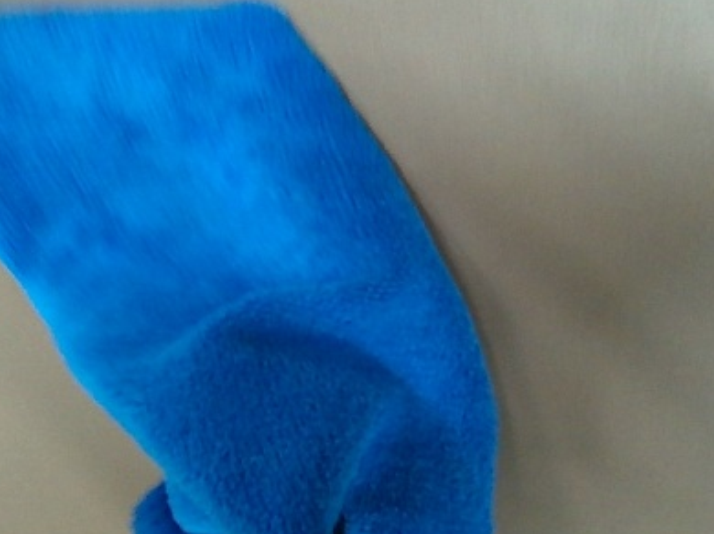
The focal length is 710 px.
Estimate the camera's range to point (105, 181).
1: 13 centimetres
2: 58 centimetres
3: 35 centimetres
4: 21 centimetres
4: 21 centimetres

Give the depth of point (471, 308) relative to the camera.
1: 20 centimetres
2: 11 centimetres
1: 20 centimetres

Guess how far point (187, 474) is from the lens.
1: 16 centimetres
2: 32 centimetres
1: 16 centimetres

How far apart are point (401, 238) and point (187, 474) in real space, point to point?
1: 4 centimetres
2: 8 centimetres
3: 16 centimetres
2: 8 centimetres

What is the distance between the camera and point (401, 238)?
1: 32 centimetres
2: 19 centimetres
2: 19 centimetres

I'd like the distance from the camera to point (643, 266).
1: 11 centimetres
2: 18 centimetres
2: 18 centimetres

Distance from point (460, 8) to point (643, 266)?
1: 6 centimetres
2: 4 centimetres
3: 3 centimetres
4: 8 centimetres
4: 8 centimetres

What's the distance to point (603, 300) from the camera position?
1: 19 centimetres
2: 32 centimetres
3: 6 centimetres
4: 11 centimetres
1: 19 centimetres

